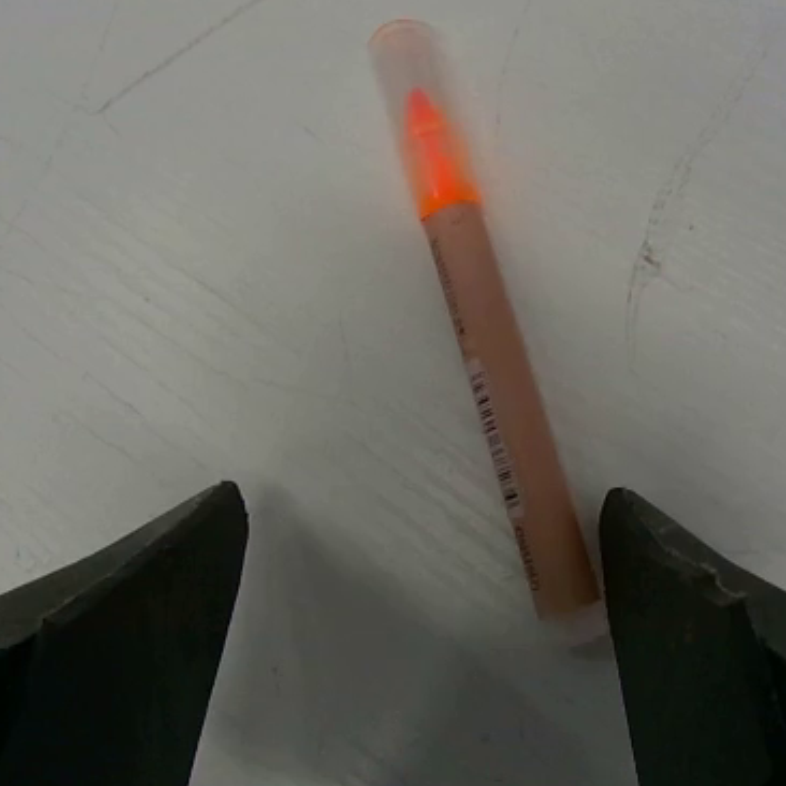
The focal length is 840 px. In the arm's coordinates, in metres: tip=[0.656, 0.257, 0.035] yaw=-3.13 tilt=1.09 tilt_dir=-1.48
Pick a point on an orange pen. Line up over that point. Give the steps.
Orange pen: pixel (404, 52)
Spot straight below the gripper: (427, 511)
Offset right in the picture ≈ -0.005 m
Offset up in the picture ≈ 0.092 m
Picture right, in the arm's axes = (cos(yaw), sin(yaw)) = (cos(-3.13), sin(-3.13)) = (-1.000, -0.012)
Picture up, in the arm's axes = (-sin(yaw), cos(yaw)) = (0.012, -1.000)
Move = offset right · picture right + offset up · picture up = -0.005 · (-1.000, -0.012) + 0.092 · (0.012, -1.000) = (0.006, -0.092) m
New position = tip + move = (0.656, 0.257) + (0.006, -0.092) = (0.662, 0.165) m
Distance to move = √(0.006² + (-0.092)²) = 0.092 m
Lined up already (within 0.02 m)? 0.092 ≥ 0.02, so no
